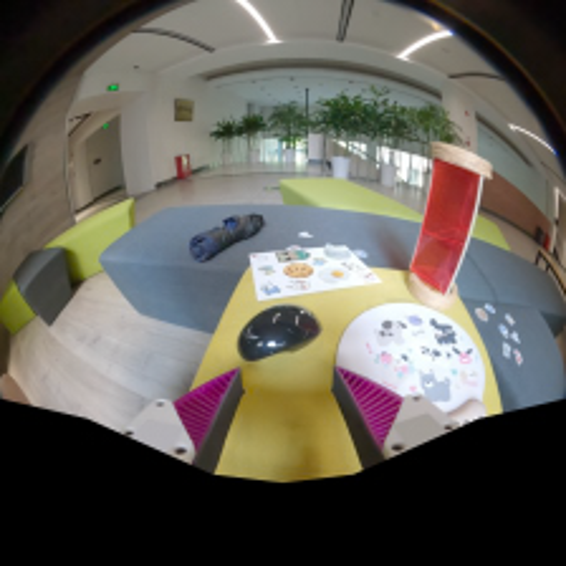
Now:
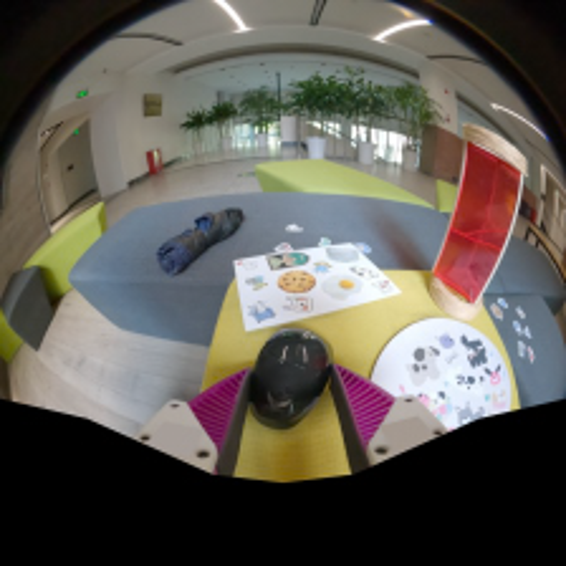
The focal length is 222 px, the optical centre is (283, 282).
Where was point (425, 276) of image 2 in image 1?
[406, 274]
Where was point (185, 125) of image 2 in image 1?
[215, 133]
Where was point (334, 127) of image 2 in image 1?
[359, 147]
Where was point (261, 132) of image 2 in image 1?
[289, 148]
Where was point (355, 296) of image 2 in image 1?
[342, 282]
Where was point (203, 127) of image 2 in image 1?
[232, 138]
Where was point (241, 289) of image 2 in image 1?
[255, 273]
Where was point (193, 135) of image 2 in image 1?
[222, 144]
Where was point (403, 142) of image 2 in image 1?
[423, 165]
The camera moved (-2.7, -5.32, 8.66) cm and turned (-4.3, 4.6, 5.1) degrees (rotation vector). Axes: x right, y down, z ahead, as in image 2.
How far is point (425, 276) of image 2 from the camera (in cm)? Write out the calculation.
Same point in image 1: (406, 274)
Lens distortion: too large to triangulate
Depth by eye ~ 29.9 cm
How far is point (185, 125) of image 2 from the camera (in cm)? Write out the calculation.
Same point in image 1: (215, 133)
Lens distortion: too large to triangulate
Depth by eye ~ 422.4 cm
